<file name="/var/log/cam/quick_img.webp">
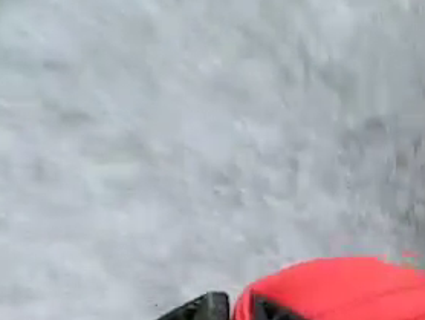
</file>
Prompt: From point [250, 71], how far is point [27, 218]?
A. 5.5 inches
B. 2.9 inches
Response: B.

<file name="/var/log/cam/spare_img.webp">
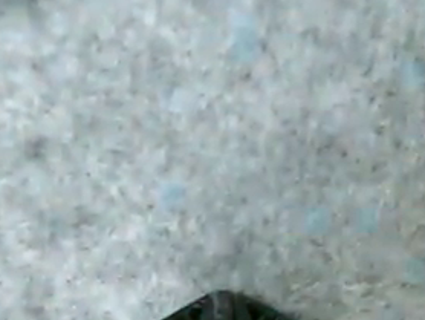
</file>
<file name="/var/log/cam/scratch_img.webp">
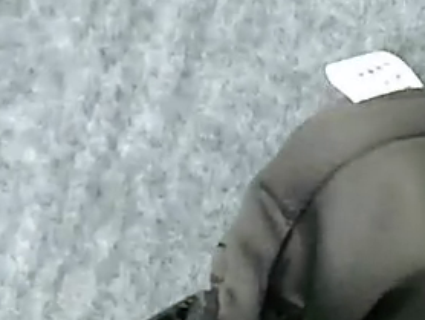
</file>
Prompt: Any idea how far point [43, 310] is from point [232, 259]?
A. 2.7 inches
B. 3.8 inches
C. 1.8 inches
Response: C.

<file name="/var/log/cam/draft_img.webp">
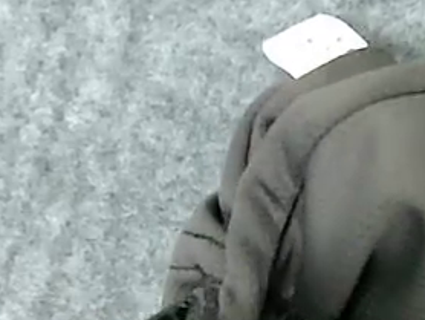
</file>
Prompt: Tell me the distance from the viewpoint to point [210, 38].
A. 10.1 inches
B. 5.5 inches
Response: B.

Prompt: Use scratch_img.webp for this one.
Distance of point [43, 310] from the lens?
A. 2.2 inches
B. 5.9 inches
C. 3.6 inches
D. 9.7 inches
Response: B.

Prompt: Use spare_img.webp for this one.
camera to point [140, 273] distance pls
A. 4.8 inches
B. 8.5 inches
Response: A.

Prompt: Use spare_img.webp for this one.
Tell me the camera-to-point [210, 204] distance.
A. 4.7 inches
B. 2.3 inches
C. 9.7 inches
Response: A.

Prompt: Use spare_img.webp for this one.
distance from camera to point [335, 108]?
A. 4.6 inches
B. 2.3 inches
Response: A.

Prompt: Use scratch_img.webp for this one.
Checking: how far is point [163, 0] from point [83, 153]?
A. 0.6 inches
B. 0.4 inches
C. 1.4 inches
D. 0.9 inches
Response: C.

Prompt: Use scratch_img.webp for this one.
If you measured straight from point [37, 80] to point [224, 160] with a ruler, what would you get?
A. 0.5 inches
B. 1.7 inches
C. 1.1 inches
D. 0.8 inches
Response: B.

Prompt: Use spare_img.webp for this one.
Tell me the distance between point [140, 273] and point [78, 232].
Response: 0.5 inches

